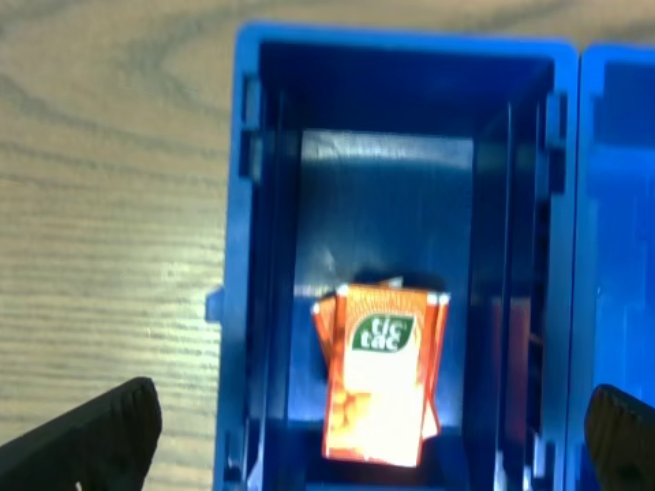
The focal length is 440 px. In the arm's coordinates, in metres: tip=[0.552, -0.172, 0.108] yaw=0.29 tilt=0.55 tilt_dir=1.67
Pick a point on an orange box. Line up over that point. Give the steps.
Orange box: pixel (386, 315)
Spot straight below the gripper: (354, 361)
Gap right in the image ≈ 0.011 m
Gap up in the image ≈ 0.016 m
Image right, in the arm's axes = (cos(yaw), sin(yaw)) = (cos(0.29), sin(0.29)) = (0.958, 0.286)
Image up, in the arm's axes = (-sin(yaw), cos(yaw)) = (-0.286, 0.958)
Move = gap right × image right + gap up × image up = 0.011 × (0.958, 0.286) + 0.016 × (-0.286, 0.958) = (0.006, 0.018) m
Target = tip + move = (0.552, -0.172) + (0.006, 0.018) = (0.558, -0.154) m
Distance to move = √(0.006² + 0.018²) = 0.019 m
Already lined up (within 0.02 m)? 0.019 < 0.02, so yes
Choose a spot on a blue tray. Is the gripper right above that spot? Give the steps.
Blue tray: pixel (419, 147)
Spot straight below the gripper: (354, 361)
Gap right in the image ≈ 0.030 m
Gap up in the image ≈ 0.089 m
Image right, in the arm's axes = (cos(yaw), sin(yaw)) = (cos(0.29), sin(0.29)) = (0.958, 0.286)
Image up, in the arm's axes = (-sin(yaw), cos(yaw)) = (-0.286, 0.958)
Move = gap right × image right + gap up × image up = 0.030 × (0.958, 0.286) + 0.089 × (-0.286, 0.958) = (0.003, 0.094) m
Target = tip + move = (0.552, -0.172) + (0.003, 0.094) = (0.555, -0.078) m
Distance to move = √(0.003² + 0.094²) = 0.094 m
Lined up (within 0.02 m)? 0.094 ≥ 0.02, so no
